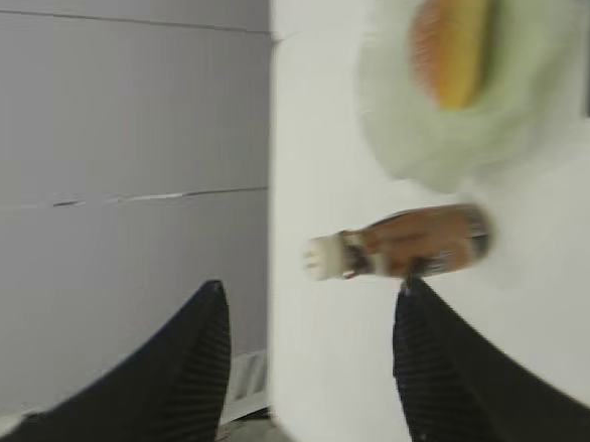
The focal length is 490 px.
Prompt: Distance the end effector must still advance to come level with the plate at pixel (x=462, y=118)?
A) 63.8 cm
B) 31.8 cm
Response: B) 31.8 cm

Prompt: Along the approach vector, what's the offset from the TCP to the coffee bottle?
A) 6.3 cm
B) 23.4 cm
C) 12.1 cm
Response: B) 23.4 cm

Prompt: Can you confirm the plate lies to the right of the end effector?
A) No
B) Yes
Response: B) Yes

Prompt: For alignment with the coffee bottle, what lateral step should the arm take?
A) 8.6 cm right
B) 8.6 cm left
Response: A) 8.6 cm right

